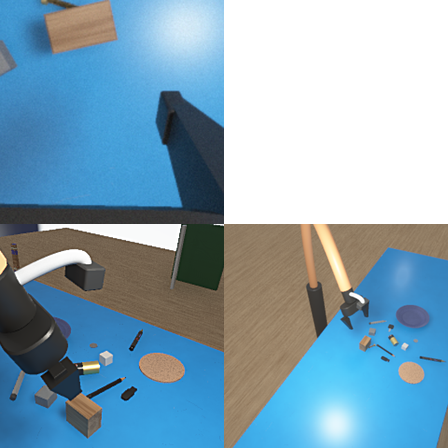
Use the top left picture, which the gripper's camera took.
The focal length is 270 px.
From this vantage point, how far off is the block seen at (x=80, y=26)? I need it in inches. It's about 7.5 in away.
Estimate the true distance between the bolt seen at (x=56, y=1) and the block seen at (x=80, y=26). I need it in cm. Best guess: 5.2 cm.
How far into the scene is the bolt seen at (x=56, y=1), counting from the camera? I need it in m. It's about 0.220 m away.
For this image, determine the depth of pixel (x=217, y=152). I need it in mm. Estimated at 86 mm.
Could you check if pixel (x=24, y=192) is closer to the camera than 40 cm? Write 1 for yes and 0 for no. 1
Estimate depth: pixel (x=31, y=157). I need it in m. Approximately 0.264 m.
